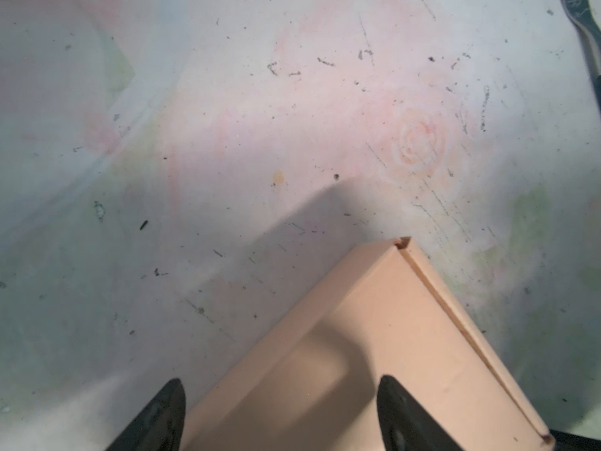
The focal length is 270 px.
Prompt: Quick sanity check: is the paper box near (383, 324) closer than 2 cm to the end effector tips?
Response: no

